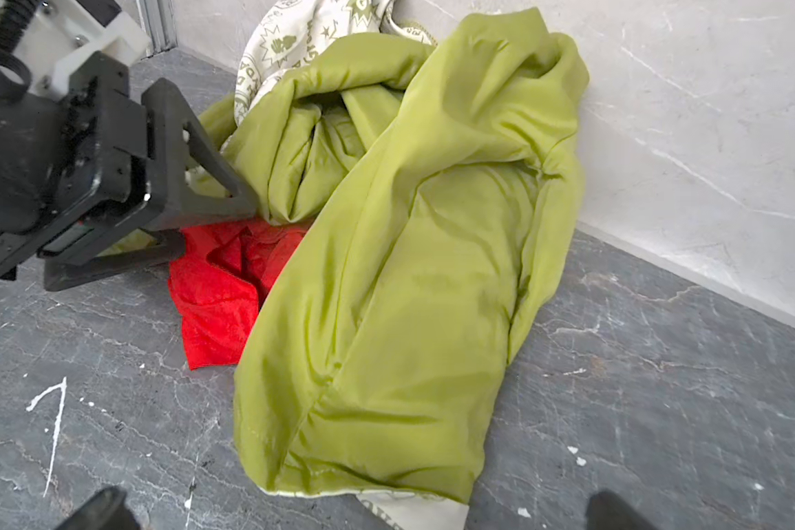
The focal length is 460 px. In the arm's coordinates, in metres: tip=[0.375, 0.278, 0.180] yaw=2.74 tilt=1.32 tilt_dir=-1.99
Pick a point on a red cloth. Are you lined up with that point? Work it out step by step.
Red cloth: pixel (214, 299)
Spot straight below the gripper: below the picture
Offset right in the picture ≈ -0.077 m
Offset up in the picture ≈ 0.159 m
Picture right, in the arm's axes = (cos(yaw), sin(yaw)) = (cos(2.74), sin(2.74)) = (-0.920, 0.391)
Picture up, in the arm's axes = (-sin(yaw), cos(yaw)) = (-0.391, -0.920)
Move = offset right × picture right + offset up × picture up = -0.077 × (-0.920, 0.391) + 0.159 × (-0.391, -0.920) = (0.009, -0.176) m
Goal = tip + move = (0.375, 0.278) + (0.009, -0.176) = (0.384, 0.102) m
Length of the move = √(0.009² + (-0.176)²) = 0.176 m
Lined up (within 0.02 m)? 0.176 ≥ 0.02, so no
